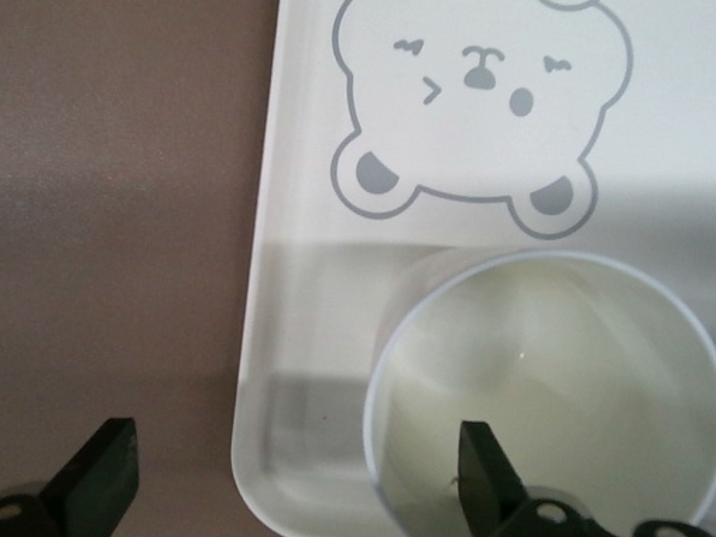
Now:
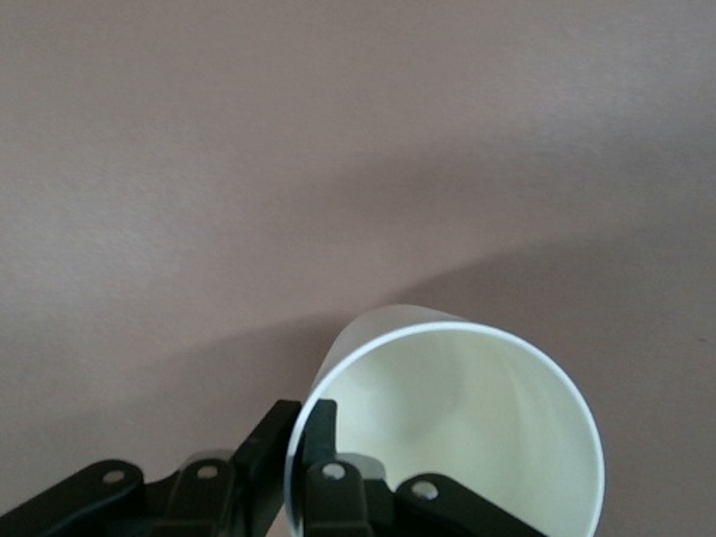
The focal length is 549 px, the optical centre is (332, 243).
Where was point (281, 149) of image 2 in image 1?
out of view
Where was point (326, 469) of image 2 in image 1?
on the gripper
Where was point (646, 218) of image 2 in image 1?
[12, 358]
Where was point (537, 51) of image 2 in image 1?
out of view
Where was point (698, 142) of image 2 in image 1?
[98, 287]
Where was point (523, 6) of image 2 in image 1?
out of view
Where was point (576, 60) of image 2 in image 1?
out of view
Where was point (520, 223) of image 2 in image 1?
out of view
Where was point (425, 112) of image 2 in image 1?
out of view
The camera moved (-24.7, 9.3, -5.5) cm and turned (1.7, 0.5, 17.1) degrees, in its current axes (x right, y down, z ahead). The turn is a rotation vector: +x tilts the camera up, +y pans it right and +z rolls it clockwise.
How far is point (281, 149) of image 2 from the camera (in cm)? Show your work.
Match in image 1: out of view, so can't triangulate
Depth by eye ≈ 24.7 cm
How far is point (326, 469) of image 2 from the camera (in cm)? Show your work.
Match in image 1: it moves with the camera, so can't triangulate
Depth by eye ≈ 12.0 cm
